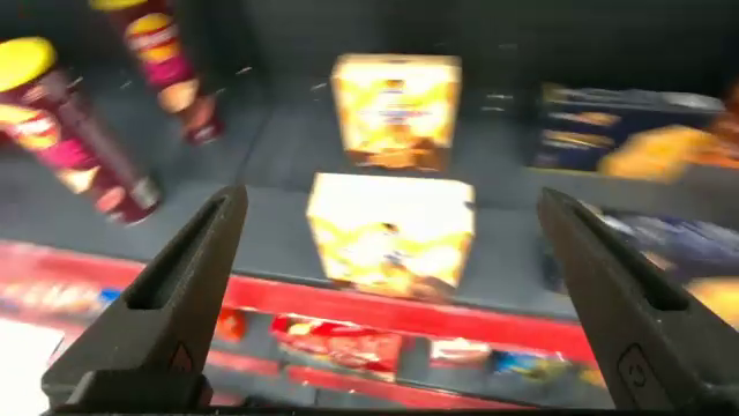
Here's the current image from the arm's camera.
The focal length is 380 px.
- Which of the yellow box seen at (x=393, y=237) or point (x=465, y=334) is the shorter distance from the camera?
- the yellow box seen at (x=393, y=237)
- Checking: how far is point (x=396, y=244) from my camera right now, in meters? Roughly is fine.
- ~0.29 m
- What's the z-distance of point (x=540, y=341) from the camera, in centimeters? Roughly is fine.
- ~38 cm
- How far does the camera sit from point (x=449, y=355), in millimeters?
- ~662 mm
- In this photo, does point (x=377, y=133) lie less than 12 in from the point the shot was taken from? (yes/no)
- no
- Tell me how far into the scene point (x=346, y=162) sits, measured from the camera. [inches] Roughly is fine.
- ~20 in
